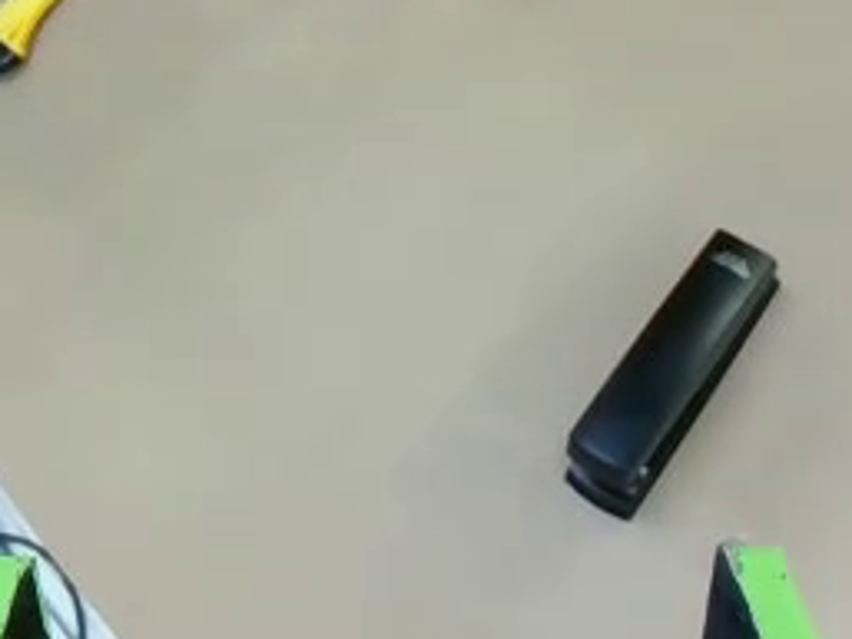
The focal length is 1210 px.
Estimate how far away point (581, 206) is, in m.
0.53
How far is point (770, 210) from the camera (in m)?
0.49
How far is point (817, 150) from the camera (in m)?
0.49
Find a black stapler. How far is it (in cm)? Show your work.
Pixel: (674, 372)
Opposite edges: (587, 497), (747, 246)
Apparent size = sqrt((747 - 587)**2 + (497 - 246)**2) = 298 px
True size ~ 11.5 cm
Distance = focal length * true size / apparent size = 1210 * 11.5 / 298 = 46.7 cm
